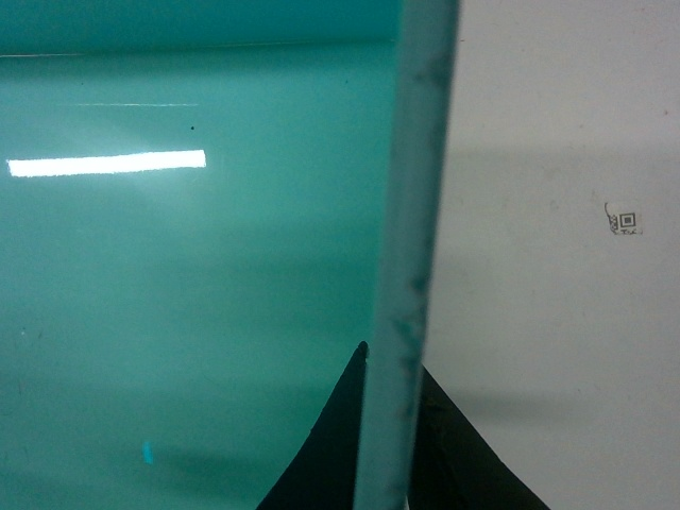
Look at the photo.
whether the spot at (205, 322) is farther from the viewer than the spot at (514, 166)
Nope.
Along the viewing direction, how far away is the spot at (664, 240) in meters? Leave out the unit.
0.180
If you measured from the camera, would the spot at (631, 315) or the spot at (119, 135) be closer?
spot at (119, 135)
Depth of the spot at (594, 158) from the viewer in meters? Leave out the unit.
0.180
